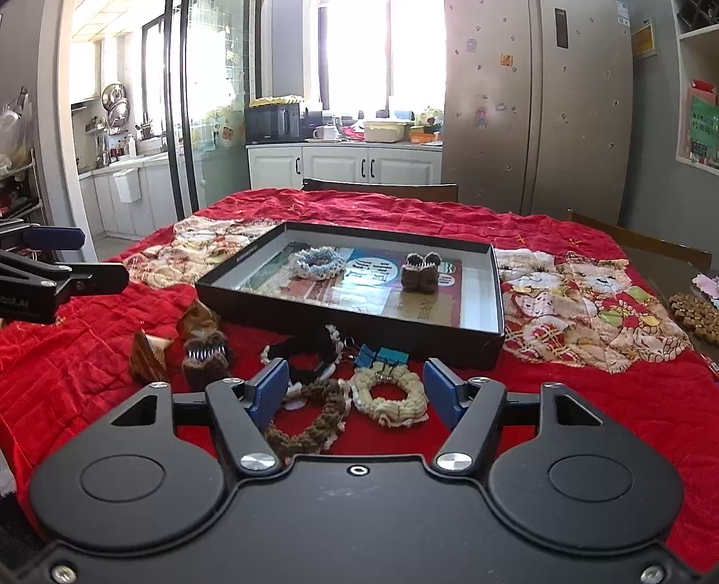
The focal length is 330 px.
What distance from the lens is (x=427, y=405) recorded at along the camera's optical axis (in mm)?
245

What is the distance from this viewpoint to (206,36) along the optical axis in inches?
65.14

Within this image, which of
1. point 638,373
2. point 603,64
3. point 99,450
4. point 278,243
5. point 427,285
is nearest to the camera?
point 99,450

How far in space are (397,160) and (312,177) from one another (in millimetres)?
574

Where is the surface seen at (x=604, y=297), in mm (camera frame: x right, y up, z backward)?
(344, -20, -375)

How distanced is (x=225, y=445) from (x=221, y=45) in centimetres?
262.0

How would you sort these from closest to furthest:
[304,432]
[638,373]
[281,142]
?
[304,432] → [638,373] → [281,142]

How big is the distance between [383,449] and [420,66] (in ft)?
7.83

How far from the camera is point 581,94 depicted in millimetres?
1053

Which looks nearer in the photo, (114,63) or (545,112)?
(545,112)

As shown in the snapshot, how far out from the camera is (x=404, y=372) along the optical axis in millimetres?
265

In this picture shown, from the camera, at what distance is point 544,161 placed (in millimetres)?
1261

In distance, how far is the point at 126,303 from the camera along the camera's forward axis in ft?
1.25

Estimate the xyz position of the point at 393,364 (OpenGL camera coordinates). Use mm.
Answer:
(31, -69, -279)

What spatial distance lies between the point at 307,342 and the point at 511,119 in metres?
1.41

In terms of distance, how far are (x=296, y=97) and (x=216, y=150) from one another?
66.1 centimetres

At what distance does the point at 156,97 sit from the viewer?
2764 mm

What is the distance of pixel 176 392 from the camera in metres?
0.25

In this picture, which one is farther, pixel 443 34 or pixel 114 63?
pixel 114 63

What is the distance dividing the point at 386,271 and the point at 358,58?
228.9 cm

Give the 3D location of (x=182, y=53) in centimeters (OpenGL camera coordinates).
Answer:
(-104.5, 137.0, -144.5)

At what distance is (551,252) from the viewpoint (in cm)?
50.0
